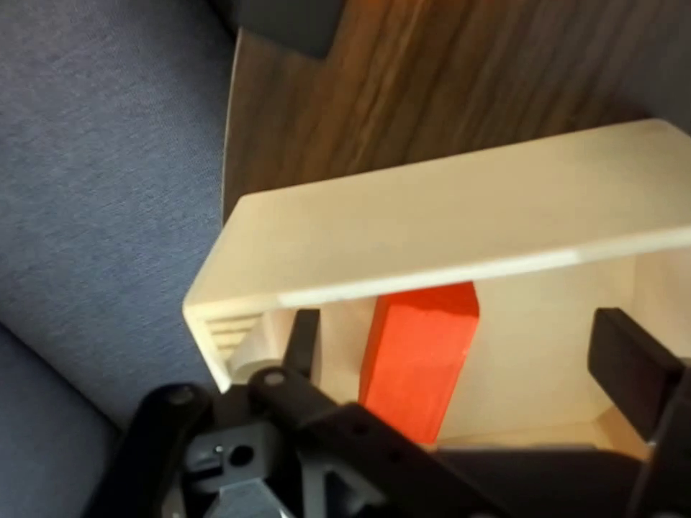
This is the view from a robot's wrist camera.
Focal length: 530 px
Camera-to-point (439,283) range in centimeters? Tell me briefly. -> It's about 11.6 centimetres away.
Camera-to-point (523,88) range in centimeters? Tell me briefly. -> It's about 15.1 centimetres away.
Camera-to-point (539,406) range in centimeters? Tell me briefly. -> It's about 21.4 centimetres away.
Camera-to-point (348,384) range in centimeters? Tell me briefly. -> It's about 21.5 centimetres away.
